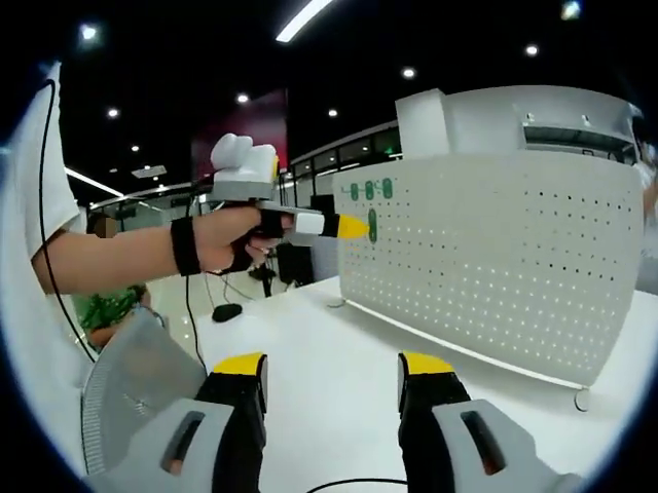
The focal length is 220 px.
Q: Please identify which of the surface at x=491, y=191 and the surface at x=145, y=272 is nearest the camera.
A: the surface at x=145, y=272
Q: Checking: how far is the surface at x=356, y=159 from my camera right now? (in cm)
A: 428.3 centimetres
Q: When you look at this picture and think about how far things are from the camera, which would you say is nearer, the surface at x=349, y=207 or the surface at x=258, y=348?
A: the surface at x=258, y=348
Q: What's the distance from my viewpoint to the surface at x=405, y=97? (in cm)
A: 232.7 centimetres
